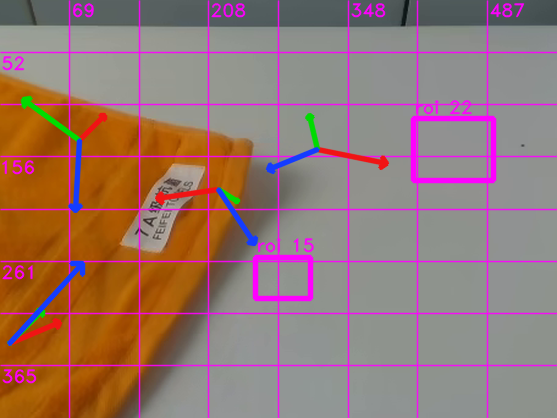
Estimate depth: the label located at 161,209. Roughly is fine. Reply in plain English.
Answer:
It's roughly 472 mm from the lens.
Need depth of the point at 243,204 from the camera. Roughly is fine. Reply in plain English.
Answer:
Roughly 508 mm.
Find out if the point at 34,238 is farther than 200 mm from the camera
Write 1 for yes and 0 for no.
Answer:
1
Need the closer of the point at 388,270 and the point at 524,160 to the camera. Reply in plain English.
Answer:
The point at 388,270 is closest.
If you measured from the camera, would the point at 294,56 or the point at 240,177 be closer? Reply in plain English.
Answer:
The point at 240,177, by the look of it.
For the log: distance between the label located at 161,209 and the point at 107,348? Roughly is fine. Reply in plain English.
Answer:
Just about 107 mm.
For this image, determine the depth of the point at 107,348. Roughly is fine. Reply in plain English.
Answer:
Depth: 399 mm.
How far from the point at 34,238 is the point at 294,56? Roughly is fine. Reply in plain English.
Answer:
~289 mm
